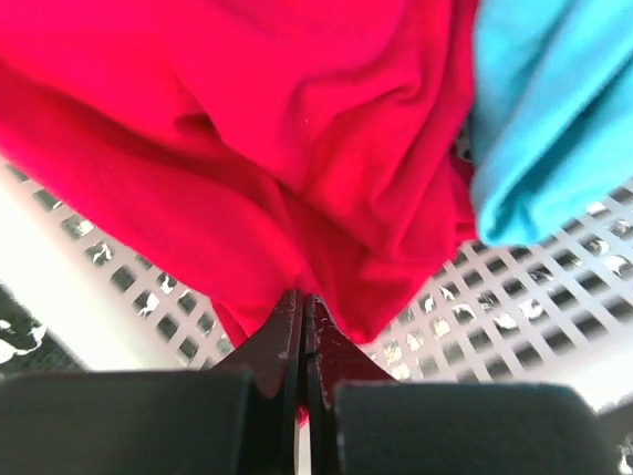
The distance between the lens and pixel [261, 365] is 8 cm.
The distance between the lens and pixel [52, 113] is 11 cm.
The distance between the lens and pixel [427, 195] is 15 cm.
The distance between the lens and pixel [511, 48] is 15 cm.
